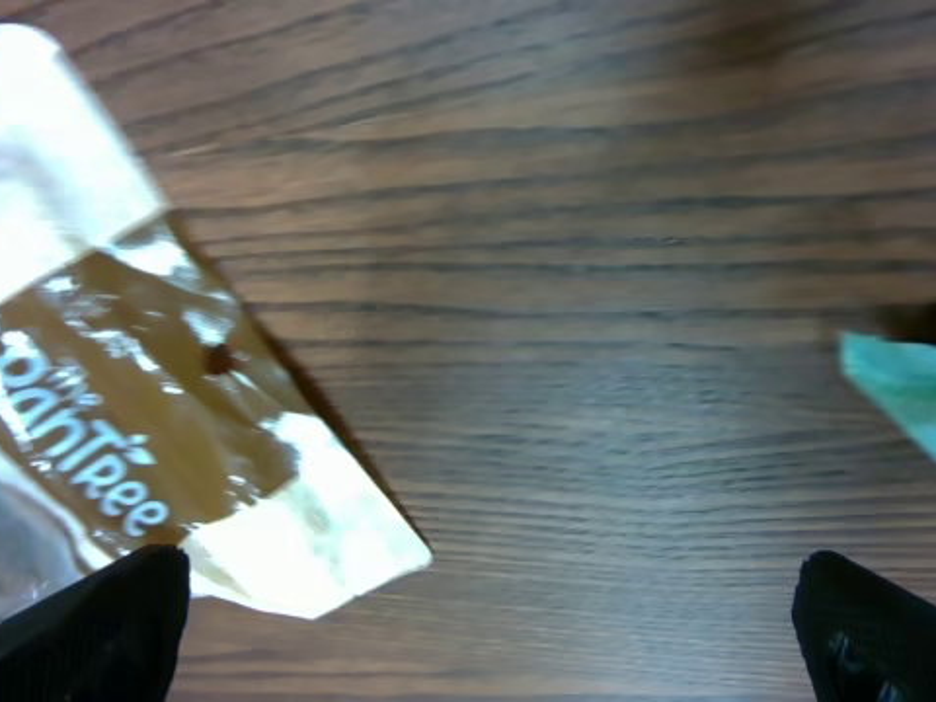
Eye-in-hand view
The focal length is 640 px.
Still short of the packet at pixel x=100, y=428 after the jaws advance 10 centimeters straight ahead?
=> no
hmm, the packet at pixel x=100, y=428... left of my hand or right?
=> left
